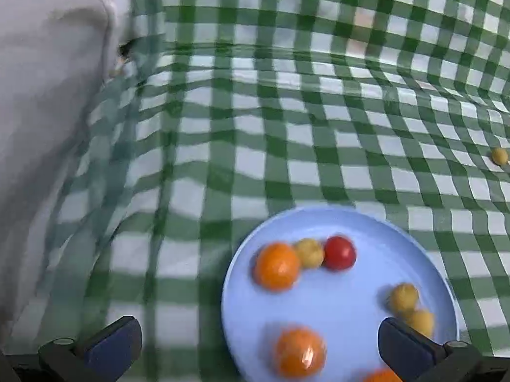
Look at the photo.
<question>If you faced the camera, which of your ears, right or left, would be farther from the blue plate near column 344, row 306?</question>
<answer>right</answer>
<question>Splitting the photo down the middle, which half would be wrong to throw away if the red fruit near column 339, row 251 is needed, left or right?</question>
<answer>right</answer>
